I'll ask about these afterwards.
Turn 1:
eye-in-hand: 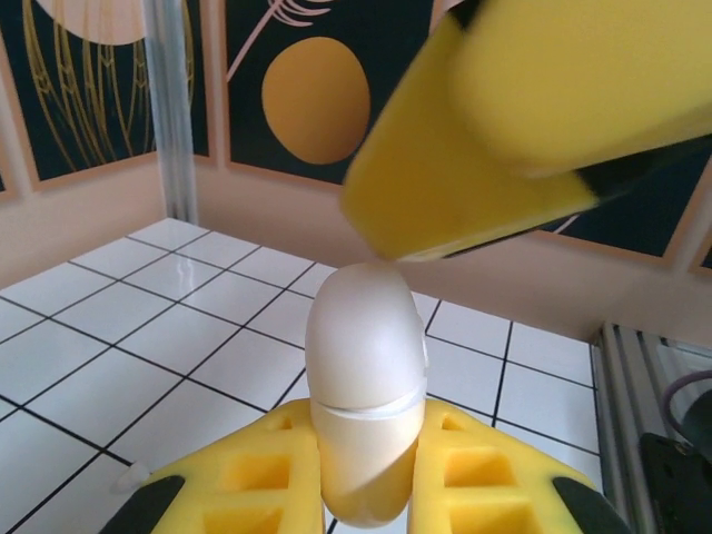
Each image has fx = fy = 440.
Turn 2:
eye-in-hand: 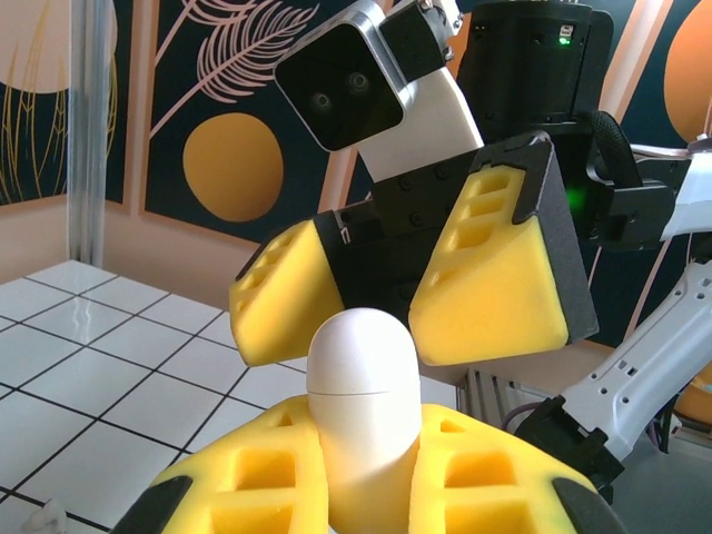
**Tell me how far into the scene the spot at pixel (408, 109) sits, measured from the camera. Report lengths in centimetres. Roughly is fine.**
17 cm

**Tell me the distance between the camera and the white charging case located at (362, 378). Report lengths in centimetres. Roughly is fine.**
8 cm

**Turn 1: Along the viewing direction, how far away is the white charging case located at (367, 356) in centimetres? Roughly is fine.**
7 cm

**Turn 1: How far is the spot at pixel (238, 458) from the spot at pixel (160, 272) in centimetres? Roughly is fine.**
61 cm

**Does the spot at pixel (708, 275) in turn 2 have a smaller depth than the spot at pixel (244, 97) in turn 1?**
Yes

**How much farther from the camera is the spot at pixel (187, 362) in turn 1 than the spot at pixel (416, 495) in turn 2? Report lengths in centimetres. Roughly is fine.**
41 cm

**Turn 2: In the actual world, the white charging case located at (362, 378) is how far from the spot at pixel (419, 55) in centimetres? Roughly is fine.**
12 cm

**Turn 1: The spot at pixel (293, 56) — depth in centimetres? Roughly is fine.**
63 cm

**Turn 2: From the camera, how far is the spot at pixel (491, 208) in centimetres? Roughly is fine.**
12 cm

